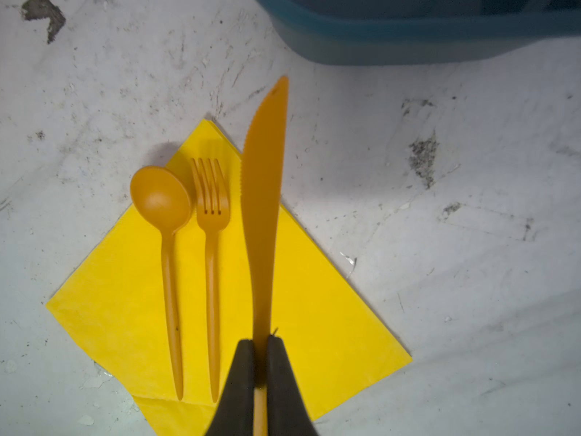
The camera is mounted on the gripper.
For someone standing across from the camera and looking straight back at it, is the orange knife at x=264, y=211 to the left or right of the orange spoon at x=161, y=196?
left

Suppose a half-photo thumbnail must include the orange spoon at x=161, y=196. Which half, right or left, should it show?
left

